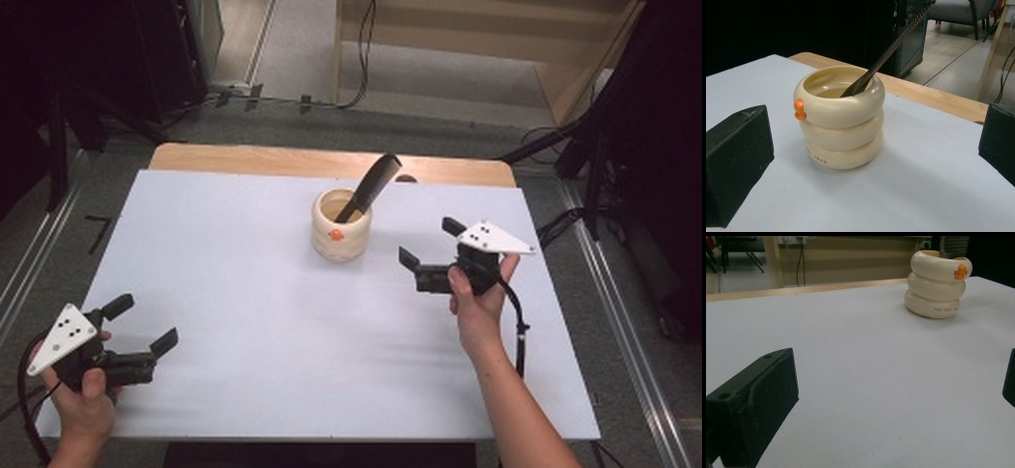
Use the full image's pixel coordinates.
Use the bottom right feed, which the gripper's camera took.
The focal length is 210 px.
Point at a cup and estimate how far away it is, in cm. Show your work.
Position in the image: (938, 282)
Endpoints: (929, 317), (942, 258)
Size in pixels = √((942 - 929)² + (317 - 258)²) = 60 px
Real size ≈ 9.5 cm
Distance = focal length × real size / size in pixels = 210 × 9.5 / 60 = 33.2 cm
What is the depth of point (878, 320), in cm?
34.4
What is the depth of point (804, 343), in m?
0.266
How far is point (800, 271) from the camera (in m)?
1.470
